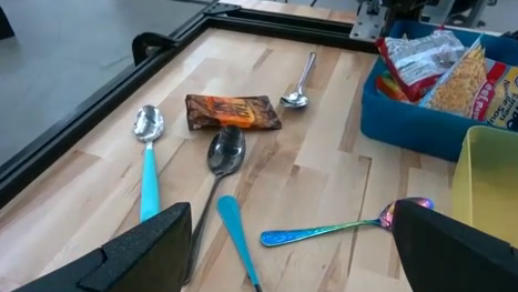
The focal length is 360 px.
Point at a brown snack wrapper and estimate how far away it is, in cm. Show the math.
Position in the image: (214, 111)
Edge pixels: (188, 112), (275, 112)
Apparent size = 275 − 188 = 87 px
Actual size ≈ 12.2 cm
Depth = focal length × actual size / apparent size = 360 × 12.2 / 87 = 50.5 cm
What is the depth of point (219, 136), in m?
0.431
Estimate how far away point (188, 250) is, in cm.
10.3
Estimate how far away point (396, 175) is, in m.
0.419
